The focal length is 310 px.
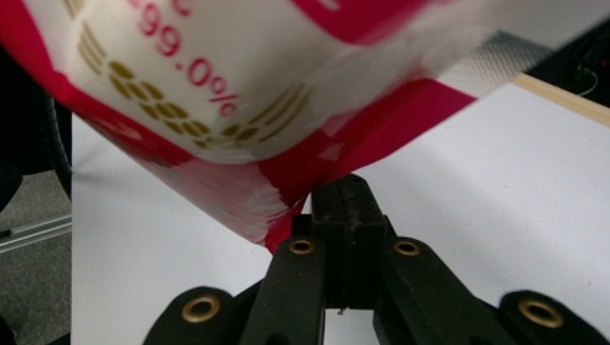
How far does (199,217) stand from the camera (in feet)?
0.797

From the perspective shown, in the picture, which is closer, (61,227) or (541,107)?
(541,107)

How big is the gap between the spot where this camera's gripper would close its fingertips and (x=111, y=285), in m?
0.176

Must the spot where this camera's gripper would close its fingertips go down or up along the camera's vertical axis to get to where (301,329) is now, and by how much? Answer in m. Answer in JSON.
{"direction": "down", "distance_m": 0.018}

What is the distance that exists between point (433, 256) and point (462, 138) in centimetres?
29.0

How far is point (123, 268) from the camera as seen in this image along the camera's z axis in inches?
8.34

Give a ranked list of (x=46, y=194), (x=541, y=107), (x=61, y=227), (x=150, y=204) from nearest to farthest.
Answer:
(x=150, y=204) < (x=541, y=107) < (x=61, y=227) < (x=46, y=194)

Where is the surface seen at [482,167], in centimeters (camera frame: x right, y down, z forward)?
(16.4, -0.4, 28.7)

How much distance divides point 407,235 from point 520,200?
10.9cm

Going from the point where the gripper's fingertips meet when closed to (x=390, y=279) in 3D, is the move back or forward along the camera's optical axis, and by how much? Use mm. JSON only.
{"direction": "back", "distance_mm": 48}

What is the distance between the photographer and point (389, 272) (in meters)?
0.065

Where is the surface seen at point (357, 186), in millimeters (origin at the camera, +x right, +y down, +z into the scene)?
(16, 4, 95)

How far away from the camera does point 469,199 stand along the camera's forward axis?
25.8cm

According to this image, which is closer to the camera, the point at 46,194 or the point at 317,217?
the point at 317,217

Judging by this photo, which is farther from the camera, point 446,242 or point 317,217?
point 446,242

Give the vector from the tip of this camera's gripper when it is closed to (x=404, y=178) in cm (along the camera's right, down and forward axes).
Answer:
(8.0, -0.1, 16.3)

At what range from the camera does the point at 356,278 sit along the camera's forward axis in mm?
76

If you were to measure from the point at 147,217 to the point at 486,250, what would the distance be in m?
0.254

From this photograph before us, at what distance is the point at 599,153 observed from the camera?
0.995 feet

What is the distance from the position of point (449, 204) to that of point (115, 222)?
26.5 centimetres

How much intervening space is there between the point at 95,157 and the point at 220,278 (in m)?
0.194

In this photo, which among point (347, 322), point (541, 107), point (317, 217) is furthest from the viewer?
point (541, 107)

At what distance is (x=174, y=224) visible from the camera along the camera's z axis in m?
0.238

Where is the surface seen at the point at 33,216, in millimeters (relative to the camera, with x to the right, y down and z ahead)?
(-973, 159, 1115)

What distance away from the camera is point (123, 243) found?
22.7cm

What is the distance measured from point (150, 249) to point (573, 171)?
36.5 cm

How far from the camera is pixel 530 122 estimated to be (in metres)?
0.340
